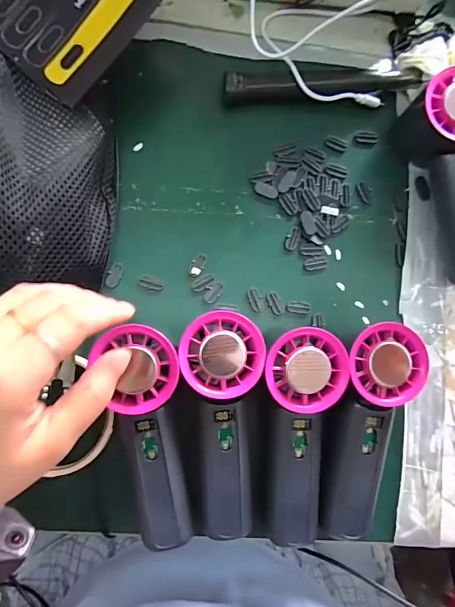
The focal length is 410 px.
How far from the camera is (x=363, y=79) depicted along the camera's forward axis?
1.138ft

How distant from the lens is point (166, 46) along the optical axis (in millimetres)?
337

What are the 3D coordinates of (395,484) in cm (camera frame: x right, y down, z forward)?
(13.5, 14.6, 32.4)

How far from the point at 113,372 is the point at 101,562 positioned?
0.839 feet

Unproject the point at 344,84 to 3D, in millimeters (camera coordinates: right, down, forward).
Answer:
(96, -180, 345)

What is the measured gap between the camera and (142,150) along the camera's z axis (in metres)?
0.328

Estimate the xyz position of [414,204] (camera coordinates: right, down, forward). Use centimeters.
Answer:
(15.7, -8.3, 34.9)

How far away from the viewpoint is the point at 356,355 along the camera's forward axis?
0.285 meters

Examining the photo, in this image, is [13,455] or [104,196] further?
[104,196]

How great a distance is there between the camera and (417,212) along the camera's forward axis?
34.9 centimetres

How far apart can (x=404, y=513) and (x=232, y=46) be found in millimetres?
405

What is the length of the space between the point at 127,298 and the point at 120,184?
0.293ft

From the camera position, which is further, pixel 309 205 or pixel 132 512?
pixel 309 205

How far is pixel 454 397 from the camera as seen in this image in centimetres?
33.6

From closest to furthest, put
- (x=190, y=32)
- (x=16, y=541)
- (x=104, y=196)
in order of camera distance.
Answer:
(x=16, y=541), (x=104, y=196), (x=190, y=32)

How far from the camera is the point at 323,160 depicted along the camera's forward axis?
1.130ft

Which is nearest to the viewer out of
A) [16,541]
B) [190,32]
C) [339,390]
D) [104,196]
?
[16,541]

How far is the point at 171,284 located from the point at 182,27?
209 millimetres

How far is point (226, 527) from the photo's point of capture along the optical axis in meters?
0.277

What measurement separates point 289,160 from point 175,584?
360 mm

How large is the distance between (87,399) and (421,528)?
0.965ft

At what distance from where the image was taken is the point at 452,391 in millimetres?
336

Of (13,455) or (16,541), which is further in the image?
(16,541)
